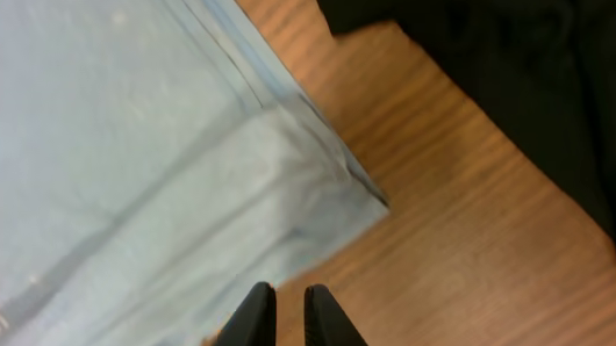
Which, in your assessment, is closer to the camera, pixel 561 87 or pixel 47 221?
pixel 561 87

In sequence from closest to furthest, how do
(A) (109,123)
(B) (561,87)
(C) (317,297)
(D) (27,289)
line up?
(C) (317,297), (B) (561,87), (A) (109,123), (D) (27,289)

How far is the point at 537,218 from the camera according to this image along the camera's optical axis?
22.5cm

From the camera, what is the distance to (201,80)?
217mm

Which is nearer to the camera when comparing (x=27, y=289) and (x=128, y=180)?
(x=128, y=180)

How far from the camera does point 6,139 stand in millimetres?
231

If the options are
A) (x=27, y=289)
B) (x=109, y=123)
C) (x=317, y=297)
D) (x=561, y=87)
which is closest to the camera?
(x=317, y=297)

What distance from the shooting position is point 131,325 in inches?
10.03

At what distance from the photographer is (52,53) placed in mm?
218

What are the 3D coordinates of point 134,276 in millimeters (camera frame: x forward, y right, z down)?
(247, -116, 70)

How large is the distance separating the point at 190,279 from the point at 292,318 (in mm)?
72

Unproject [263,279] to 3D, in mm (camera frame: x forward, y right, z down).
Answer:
(242, -29, 68)

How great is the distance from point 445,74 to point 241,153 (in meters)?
0.125

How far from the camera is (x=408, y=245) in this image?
23.3 cm

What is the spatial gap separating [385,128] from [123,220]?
0.571 feet

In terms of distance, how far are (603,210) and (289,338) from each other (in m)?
0.200

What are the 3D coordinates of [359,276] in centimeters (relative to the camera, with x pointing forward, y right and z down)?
(23.9, 3.2, 6.5)

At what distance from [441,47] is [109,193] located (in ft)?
0.709

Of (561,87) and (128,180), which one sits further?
(128,180)

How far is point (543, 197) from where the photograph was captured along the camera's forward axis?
223 millimetres

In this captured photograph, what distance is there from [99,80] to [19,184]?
0.092 m

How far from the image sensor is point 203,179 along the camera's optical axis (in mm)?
230

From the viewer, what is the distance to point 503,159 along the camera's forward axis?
21.9cm
